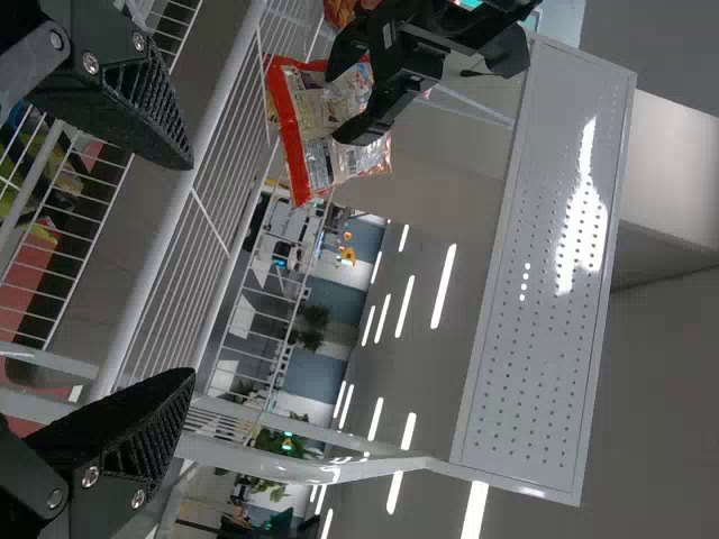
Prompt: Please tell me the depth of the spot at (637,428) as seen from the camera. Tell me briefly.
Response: The depth is 2.10 m.

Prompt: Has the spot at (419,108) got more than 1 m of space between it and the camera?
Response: Yes.

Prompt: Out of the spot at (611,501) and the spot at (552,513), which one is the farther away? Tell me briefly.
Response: I think the spot at (552,513).

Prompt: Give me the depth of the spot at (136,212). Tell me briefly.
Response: Somewhere near 0.65 m.

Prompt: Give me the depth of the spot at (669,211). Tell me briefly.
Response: The spot at (669,211) sits about 1.87 m away.

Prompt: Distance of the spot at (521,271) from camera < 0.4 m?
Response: No.

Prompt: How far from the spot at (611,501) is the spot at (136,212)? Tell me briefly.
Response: Roughly 2.45 m in a straight line.

